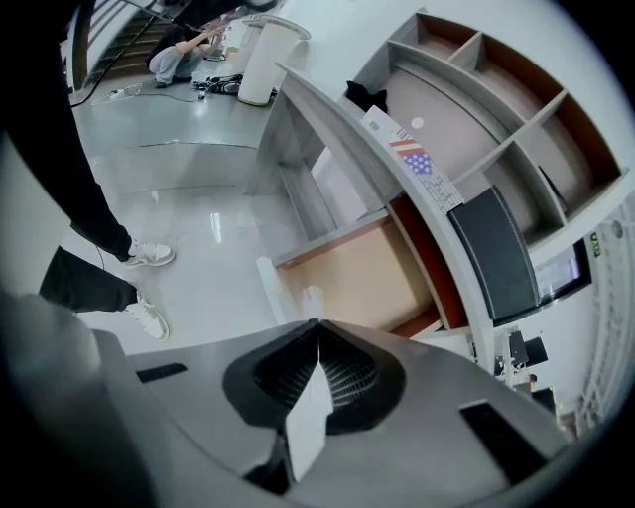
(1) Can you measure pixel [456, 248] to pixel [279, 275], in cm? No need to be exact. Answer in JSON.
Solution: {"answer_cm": 24}
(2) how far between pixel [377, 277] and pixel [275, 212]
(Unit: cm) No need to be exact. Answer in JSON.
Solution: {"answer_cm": 81}
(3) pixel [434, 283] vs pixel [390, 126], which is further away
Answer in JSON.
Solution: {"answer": "pixel [390, 126]"}
